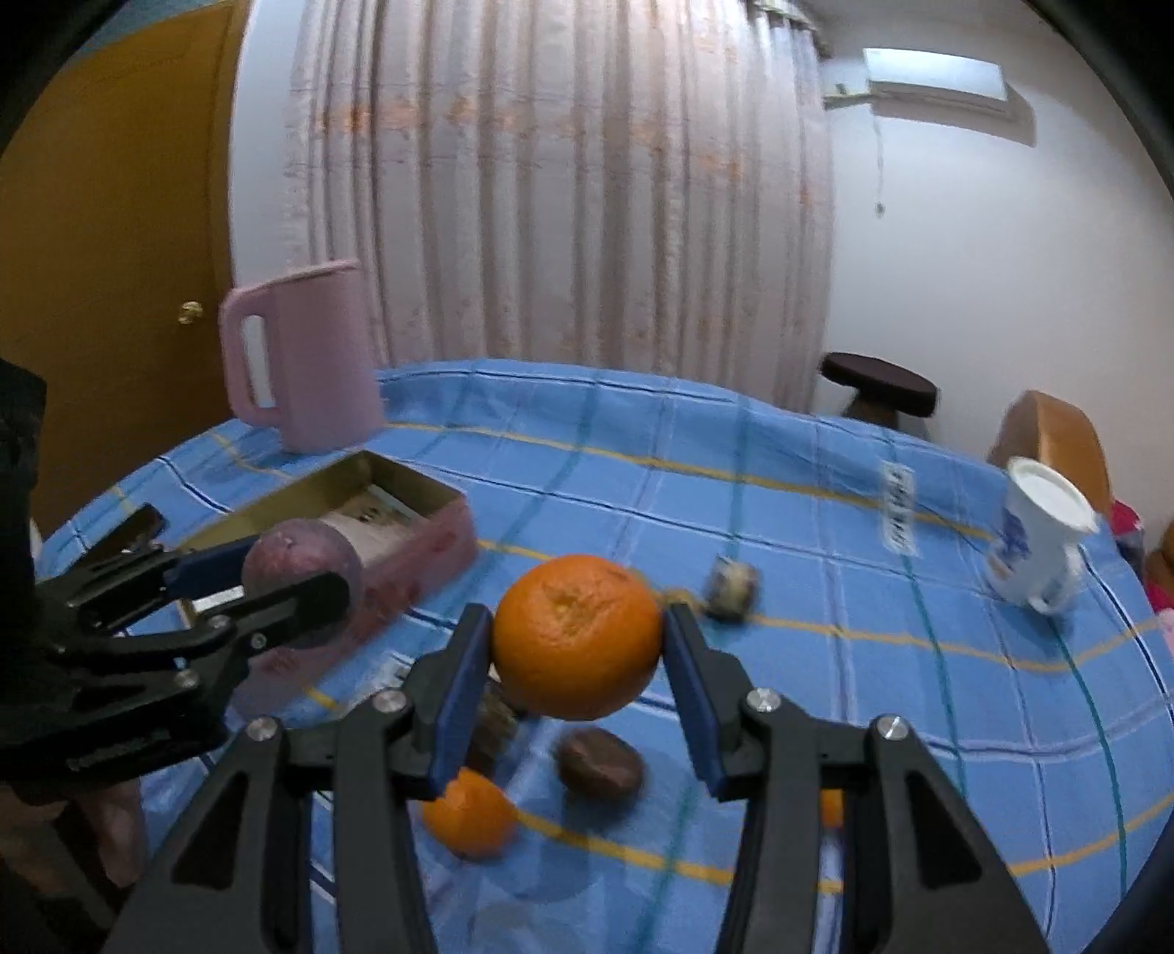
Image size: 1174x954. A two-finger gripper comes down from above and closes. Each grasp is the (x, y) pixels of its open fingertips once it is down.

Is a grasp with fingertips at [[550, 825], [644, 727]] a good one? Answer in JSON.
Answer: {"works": true}

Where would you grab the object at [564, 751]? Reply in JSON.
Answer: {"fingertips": [[530, 766], [668, 779]]}

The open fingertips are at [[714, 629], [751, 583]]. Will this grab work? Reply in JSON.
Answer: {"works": true}

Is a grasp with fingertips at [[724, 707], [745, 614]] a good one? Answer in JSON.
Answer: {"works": false, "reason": "finger_hits_object"}

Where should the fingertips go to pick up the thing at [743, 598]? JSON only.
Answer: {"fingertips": [[690, 588], [768, 616]]}

